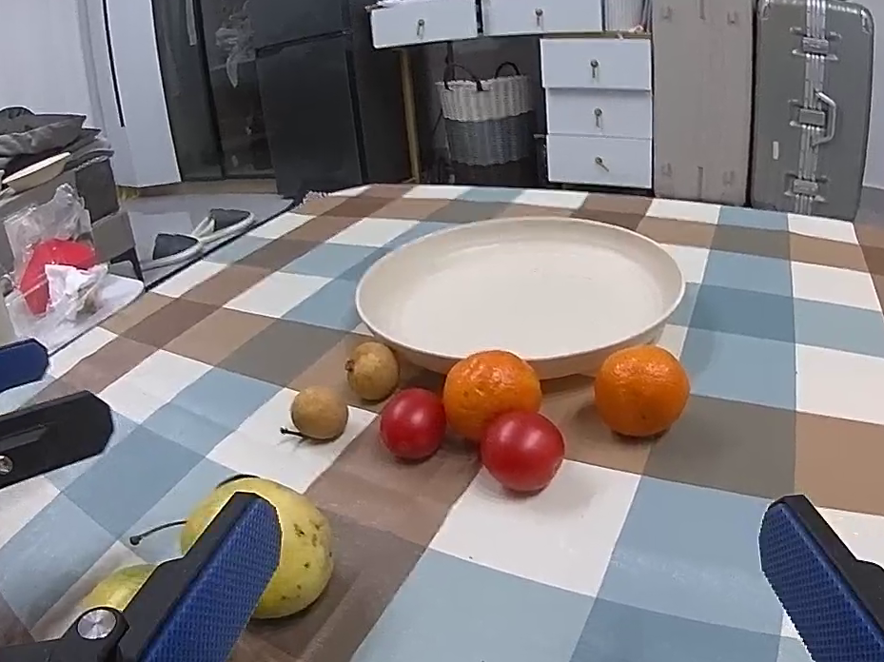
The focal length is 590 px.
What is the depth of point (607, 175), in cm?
186.7
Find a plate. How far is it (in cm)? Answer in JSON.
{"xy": [559, 292], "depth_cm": 38.8}
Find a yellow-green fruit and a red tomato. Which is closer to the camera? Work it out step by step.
Yellow-green fruit: pixel (304, 567), depth ≈ 17.1 cm
Red tomato: pixel (521, 446), depth ≈ 22.8 cm
Compare the depths: 17.1 < 22.8
Closer to the camera: yellow-green fruit
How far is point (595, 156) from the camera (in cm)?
185.1
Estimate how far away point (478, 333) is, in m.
0.351
